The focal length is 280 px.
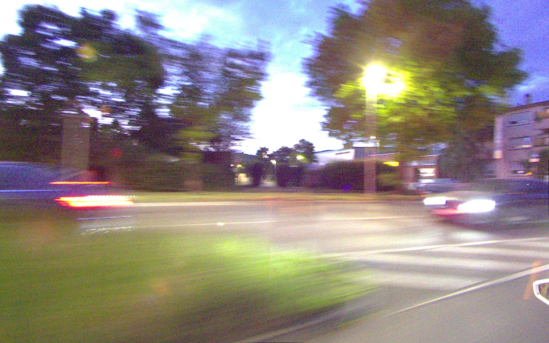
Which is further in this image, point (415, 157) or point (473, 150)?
point (473, 150)

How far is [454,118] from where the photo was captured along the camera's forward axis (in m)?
14.3

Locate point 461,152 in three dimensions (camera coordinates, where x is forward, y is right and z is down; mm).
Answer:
(35431, 23238, -2596)

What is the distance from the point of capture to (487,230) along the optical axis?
753 centimetres

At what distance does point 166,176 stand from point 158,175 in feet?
1.45

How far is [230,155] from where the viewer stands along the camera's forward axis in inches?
762

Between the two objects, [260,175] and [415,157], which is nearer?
[415,157]

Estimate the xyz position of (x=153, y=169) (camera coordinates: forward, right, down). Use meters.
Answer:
(15.93, -6.95, -0.25)

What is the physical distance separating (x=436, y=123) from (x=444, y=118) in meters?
0.79

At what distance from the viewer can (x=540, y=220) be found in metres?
9.35

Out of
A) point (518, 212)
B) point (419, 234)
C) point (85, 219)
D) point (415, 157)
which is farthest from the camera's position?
point (415, 157)

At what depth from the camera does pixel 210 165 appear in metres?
17.8

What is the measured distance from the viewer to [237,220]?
770 cm

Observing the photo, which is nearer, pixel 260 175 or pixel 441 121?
pixel 441 121

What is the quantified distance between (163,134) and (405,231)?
55.4 ft

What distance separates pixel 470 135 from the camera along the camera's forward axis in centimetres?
3530

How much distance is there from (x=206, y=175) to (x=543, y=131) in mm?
38335

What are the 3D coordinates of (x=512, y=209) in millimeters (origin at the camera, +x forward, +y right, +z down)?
(7988, 6684, 973)

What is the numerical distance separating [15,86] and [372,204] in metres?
20.7

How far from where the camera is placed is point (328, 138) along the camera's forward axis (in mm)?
19604

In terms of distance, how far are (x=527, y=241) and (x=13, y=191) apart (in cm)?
971

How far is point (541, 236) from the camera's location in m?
6.78

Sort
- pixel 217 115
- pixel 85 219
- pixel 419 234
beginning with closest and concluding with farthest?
pixel 85 219
pixel 419 234
pixel 217 115
